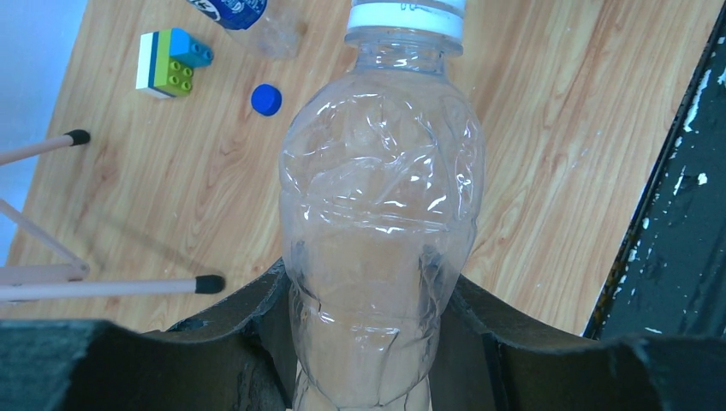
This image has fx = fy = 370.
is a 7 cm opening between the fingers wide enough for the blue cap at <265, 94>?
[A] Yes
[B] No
[A] Yes
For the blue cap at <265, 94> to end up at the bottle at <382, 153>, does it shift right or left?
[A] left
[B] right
[B] right
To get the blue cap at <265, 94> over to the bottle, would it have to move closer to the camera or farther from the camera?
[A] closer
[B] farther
[A] closer
